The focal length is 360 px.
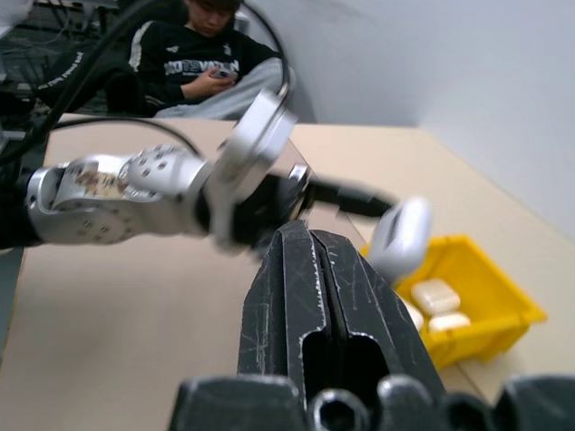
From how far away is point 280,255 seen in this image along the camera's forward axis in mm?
73

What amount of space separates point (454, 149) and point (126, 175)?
73.3 cm

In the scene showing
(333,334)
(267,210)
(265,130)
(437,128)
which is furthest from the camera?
(437,128)

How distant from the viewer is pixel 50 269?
13.59 inches

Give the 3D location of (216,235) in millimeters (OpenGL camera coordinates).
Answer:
(-51, -14, -255)

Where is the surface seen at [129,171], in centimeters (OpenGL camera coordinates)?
(-11.2, 3.2, -25.3)

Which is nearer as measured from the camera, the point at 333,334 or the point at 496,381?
the point at 333,334

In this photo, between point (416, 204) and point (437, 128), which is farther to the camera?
point (437, 128)

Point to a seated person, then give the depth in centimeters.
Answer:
(201, 62), 127.1 centimeters

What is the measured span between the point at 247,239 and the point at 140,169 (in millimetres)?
90

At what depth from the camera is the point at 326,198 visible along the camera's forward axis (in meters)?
0.262

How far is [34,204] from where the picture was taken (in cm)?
25.3

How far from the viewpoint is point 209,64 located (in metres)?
1.281

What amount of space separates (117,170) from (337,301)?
24.0cm

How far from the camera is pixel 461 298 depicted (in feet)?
1.313

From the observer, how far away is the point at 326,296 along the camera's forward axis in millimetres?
65

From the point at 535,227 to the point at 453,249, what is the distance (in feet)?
1.029

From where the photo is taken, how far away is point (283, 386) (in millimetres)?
43
